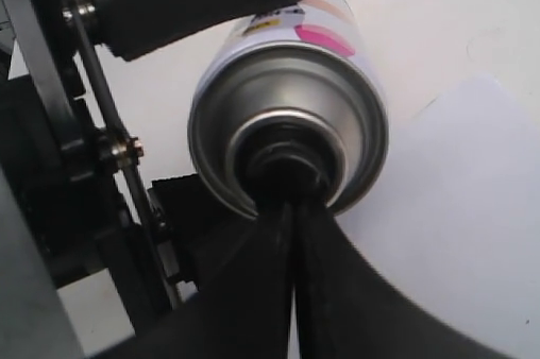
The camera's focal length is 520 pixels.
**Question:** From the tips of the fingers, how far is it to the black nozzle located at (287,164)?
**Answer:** 2.5 centimetres

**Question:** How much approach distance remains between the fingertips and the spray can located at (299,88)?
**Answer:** 3.2 centimetres

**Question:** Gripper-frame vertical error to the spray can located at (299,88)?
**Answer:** 3.3 centimetres up

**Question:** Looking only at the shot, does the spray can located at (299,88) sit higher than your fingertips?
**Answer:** yes

